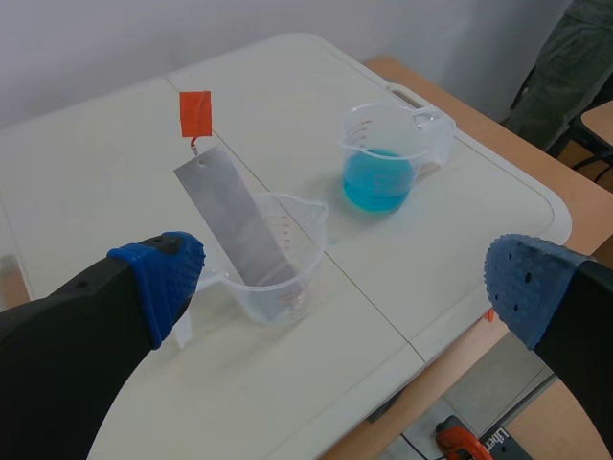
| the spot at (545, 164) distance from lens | 76.0 centimeters |
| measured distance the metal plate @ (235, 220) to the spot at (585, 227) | 65.9 centimeters |
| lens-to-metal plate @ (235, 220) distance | 30.5 centimeters |
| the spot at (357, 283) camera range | 36.6 centimeters |
